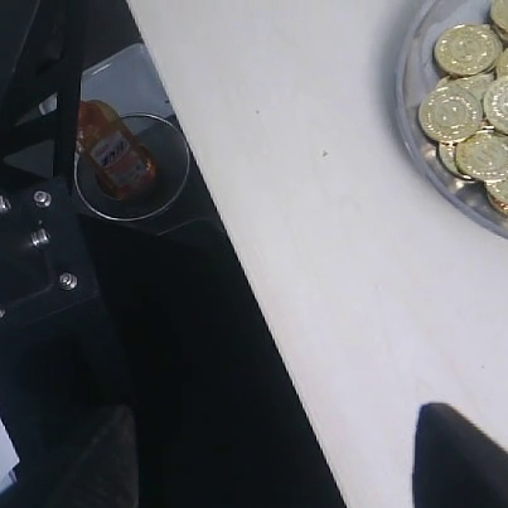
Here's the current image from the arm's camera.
the gold coin located at (450, 114) distance to camera (millimeters): 351
left-right and up-down from the tool axis to the gold coin located at (450, 114) (millimeters; use signs: + is left and down): -103, -38
the silver plate located at (416, 76) approach-axis distance ahead of gripper (millimeters): 280
the silver plate located at (416, 76) height off gripper centerline, wrist view (millimeters; use signs: + is down): -57
